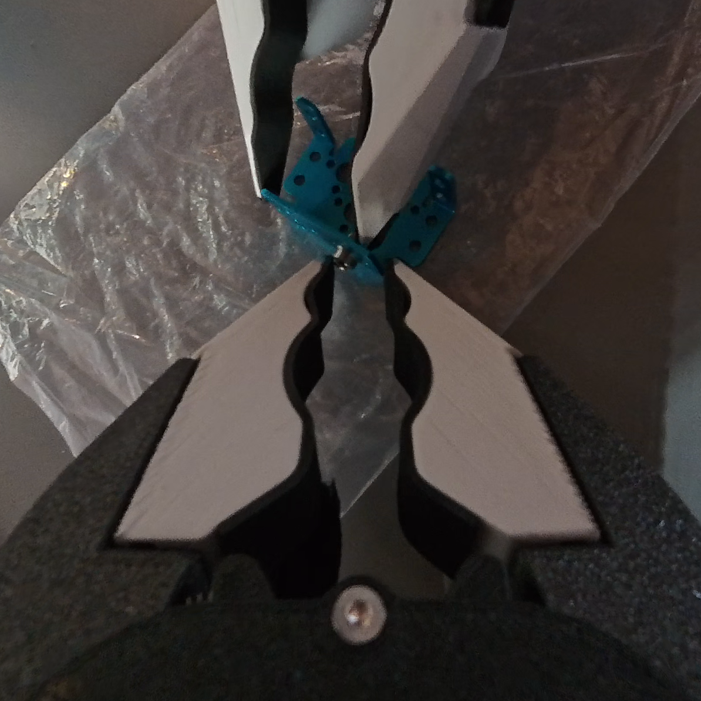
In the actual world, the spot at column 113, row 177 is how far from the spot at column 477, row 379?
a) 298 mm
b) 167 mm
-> b
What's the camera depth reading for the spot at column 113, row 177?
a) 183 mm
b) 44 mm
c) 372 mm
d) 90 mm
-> a
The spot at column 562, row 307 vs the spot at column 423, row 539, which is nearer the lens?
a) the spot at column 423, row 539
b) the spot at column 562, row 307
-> a
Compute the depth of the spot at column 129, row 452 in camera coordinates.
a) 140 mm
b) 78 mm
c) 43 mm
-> b
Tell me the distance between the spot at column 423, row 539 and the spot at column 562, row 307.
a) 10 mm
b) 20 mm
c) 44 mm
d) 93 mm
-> d
